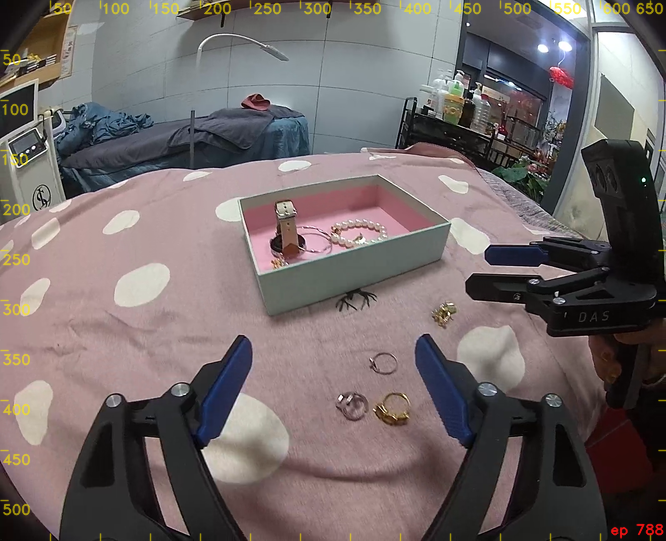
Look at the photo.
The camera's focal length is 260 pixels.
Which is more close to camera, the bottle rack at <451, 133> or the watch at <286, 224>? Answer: watch
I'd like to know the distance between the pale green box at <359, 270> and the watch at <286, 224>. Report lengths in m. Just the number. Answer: 0.086
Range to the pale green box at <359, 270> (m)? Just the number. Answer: 0.225
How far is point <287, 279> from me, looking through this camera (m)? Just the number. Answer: 0.197
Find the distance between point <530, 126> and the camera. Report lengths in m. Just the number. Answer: 3.094
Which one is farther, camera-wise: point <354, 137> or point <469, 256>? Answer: point <354, 137>
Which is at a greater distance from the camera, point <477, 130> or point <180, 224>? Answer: point <477, 130>
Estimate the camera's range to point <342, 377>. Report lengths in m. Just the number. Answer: 0.169
